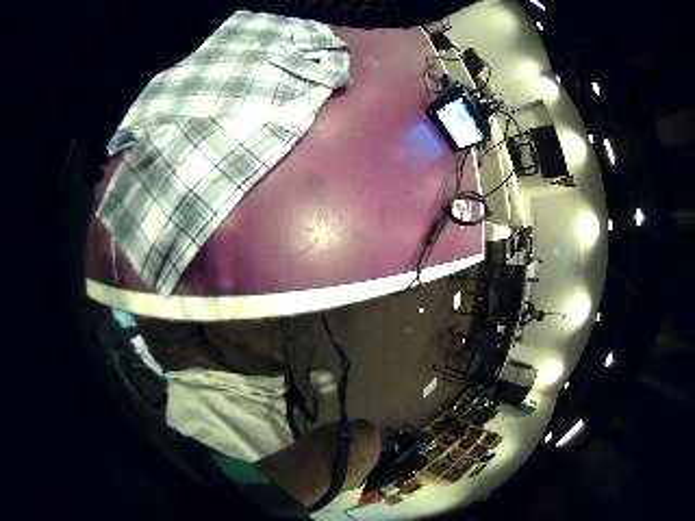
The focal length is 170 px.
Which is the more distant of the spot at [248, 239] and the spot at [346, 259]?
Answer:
I think the spot at [346, 259].
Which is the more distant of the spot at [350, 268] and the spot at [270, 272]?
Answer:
I think the spot at [350, 268].
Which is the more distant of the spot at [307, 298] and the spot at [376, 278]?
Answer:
I think the spot at [376, 278].
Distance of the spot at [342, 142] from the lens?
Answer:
Approximately 17.4 cm.
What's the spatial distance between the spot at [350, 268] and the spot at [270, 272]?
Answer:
About 8.3 cm apart.
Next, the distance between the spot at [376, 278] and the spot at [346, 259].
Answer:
About 5.0 cm, straight-line.
